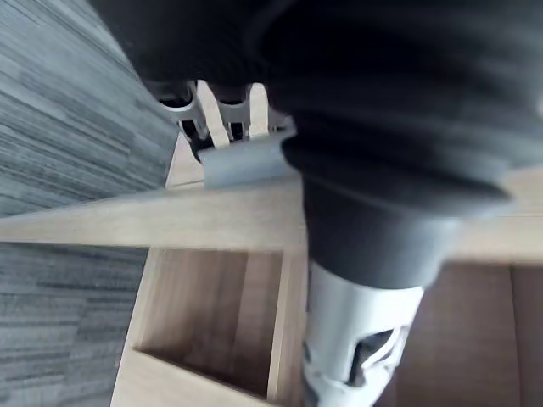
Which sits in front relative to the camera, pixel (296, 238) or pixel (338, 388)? Pixel (338, 388) is the nearer one.
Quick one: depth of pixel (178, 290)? I'd estimate 69.4 cm.
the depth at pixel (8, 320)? That's 46.9 cm.
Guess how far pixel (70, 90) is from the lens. It's about 58.8 cm away.
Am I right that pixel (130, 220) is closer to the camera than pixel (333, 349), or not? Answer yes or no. No.
